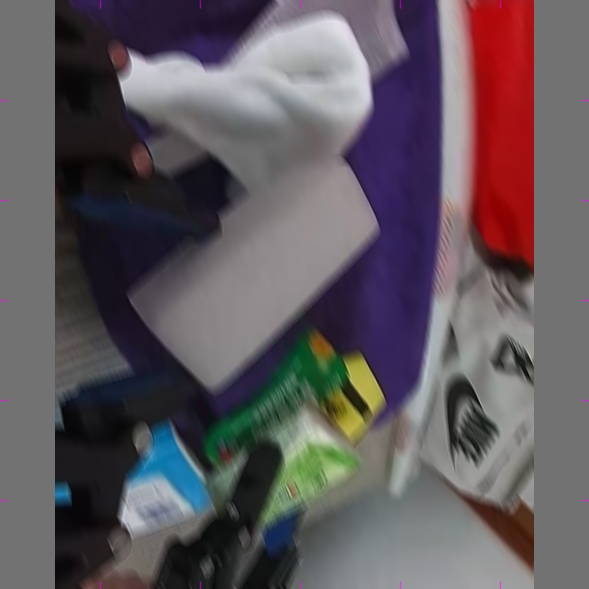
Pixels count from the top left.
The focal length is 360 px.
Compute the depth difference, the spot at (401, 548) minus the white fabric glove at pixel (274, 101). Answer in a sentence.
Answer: Depth-wise, the spot at (401, 548) exceeds the white fabric glove at pixel (274, 101) by 39.0 cm.
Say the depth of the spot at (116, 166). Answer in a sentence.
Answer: The camera is separated from the spot at (116, 166) by 6.8 cm.
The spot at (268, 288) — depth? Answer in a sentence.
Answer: The z-distance from the camera to the spot at (268, 288) is 10.6 cm.
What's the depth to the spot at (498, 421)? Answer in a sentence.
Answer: Looking through the camera, the spot at (498, 421) is about 30.9 cm away.
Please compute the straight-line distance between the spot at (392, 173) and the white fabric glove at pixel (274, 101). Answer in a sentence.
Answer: The distance from the spot at (392, 173) to the white fabric glove at pixel (274, 101) is 13.5 cm.
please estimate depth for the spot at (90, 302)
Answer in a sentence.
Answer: The estimated depth of the spot at (90, 302) from the camera is 18.4 cm.
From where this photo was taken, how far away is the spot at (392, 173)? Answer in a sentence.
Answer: From the viewpoint of this photo, the spot at (392, 173) is 22.7 cm away.
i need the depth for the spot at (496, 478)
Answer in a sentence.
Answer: The spot at (496, 478) lies at roughly 35.7 cm from the camera.
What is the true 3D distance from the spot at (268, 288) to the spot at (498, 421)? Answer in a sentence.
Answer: As the crow flies, the spot at (268, 288) to the spot at (498, 421) is 32.7 cm.
